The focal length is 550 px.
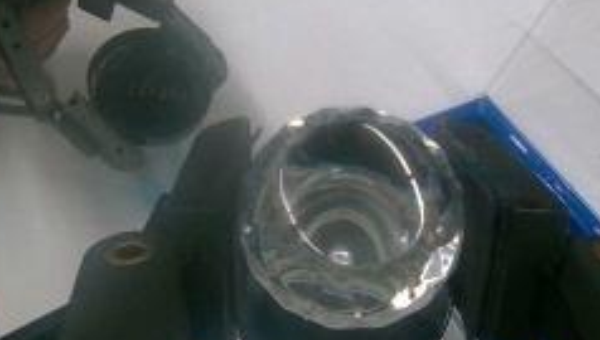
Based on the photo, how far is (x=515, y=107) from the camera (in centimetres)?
32.0

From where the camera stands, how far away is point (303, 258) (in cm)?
7.8

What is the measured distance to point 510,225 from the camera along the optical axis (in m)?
0.07

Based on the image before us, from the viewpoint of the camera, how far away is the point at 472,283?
0.275 feet

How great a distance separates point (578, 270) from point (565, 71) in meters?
0.31

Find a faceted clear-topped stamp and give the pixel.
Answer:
(349, 225)

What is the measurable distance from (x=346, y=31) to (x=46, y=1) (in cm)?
18.4

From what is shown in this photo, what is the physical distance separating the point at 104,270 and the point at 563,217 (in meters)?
0.06

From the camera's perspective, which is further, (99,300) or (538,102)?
(538,102)

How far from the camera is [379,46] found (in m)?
0.35

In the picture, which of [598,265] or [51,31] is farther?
[51,31]

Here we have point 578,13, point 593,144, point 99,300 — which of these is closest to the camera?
point 99,300

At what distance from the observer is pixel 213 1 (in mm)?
375

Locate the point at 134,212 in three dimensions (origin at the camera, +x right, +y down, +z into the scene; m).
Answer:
(-0.083, 0.021, 0.276)

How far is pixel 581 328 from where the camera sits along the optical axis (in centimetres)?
6.4

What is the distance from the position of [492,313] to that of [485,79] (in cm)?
27.8

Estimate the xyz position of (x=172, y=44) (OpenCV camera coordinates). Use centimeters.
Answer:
(-5.6, -5.5, 23.8)

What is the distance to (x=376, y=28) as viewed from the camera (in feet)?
1.18
